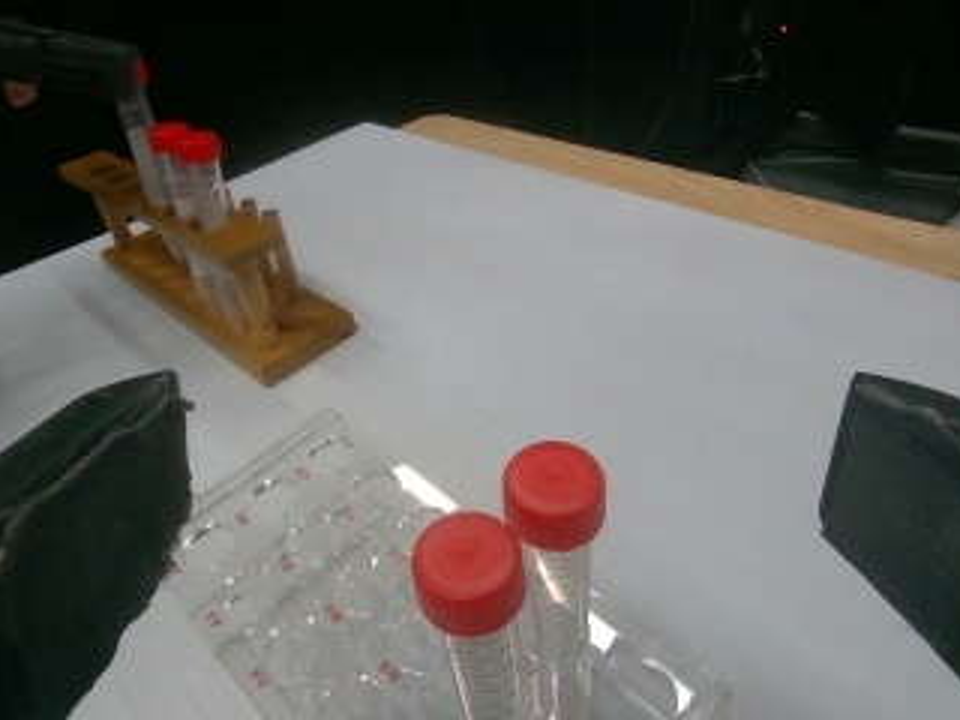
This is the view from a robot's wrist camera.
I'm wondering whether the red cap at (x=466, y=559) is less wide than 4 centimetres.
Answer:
Yep.
